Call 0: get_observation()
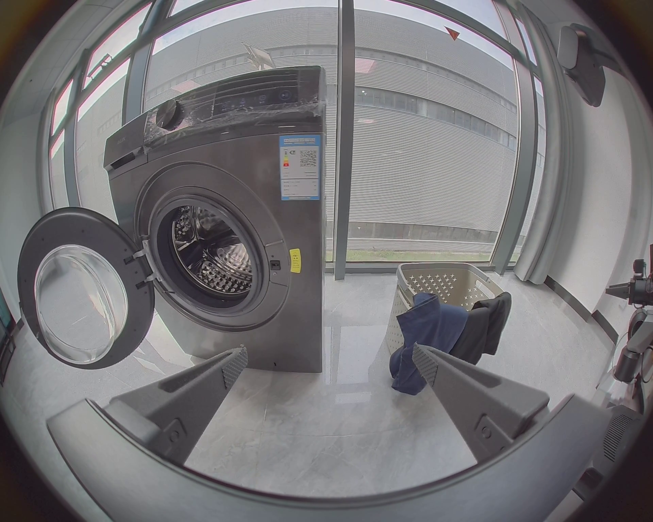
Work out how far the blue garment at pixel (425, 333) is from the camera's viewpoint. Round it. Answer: roughly 0.38 metres
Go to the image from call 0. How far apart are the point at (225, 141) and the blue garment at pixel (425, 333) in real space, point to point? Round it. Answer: roughly 0.59 metres
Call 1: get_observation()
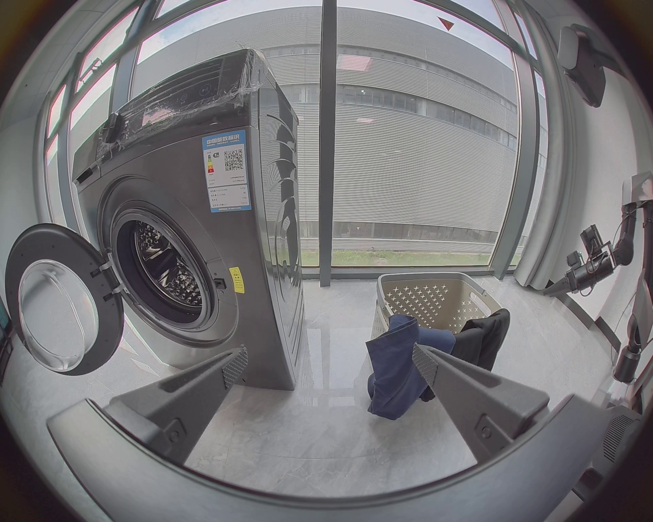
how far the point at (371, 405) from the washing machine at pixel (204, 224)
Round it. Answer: roughly 0.60 metres
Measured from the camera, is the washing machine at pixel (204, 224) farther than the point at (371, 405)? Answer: no
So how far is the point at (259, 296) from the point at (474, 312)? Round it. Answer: roughly 0.68 metres
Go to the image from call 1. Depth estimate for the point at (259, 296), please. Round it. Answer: roughly 0.31 metres
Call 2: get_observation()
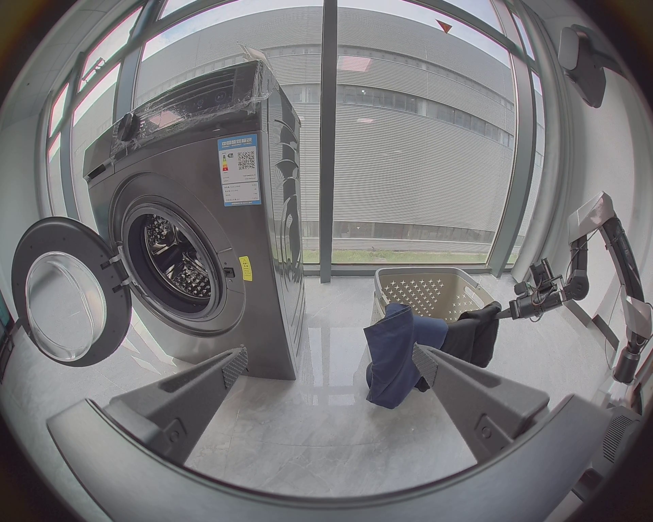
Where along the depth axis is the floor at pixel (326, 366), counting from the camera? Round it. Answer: roughly 0.62 metres
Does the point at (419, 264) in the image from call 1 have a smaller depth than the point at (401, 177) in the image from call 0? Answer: no
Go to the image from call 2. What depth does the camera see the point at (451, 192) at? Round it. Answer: roughly 1.01 metres
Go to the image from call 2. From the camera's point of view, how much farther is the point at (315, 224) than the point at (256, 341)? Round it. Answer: roughly 0.64 metres
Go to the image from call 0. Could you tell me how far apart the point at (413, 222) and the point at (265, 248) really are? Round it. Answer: roughly 1.11 metres
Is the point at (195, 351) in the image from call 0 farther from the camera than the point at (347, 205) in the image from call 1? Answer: no
